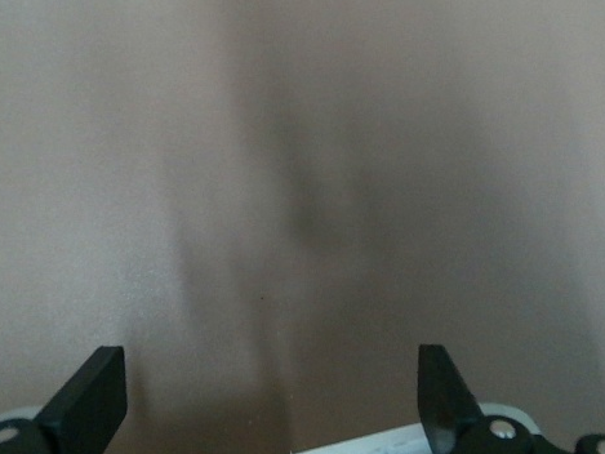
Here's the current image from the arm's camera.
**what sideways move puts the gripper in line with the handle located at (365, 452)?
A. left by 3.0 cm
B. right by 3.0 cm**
B. right by 3.0 cm

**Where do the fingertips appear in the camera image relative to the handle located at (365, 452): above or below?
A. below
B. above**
B. above

